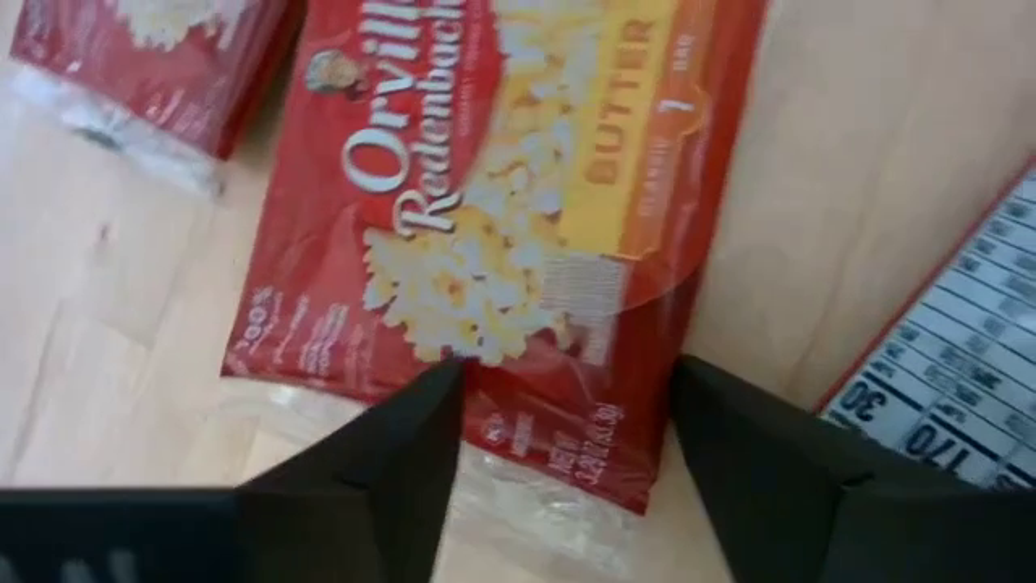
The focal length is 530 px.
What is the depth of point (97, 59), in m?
0.144
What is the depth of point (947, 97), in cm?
9.0
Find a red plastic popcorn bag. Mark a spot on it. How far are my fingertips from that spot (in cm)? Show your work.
Where the fingertips would meet: at (570, 389), depth ≈ 11.0 cm
Red plastic popcorn bag: at (488, 224), depth ≈ 10.4 cm
Forward = object depth - fingertip depth = 10.4 - 11.0 = -0.6 cm
Right of the fingertips ≈ -1.7 cm
Down from the fingertips ≈ -3.4 cm
Distance = √(forward² + right² + down²) = √((-0.6)² + (-1.7)² + (-3.4)²) = 3.8 cm
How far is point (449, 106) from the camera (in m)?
0.107
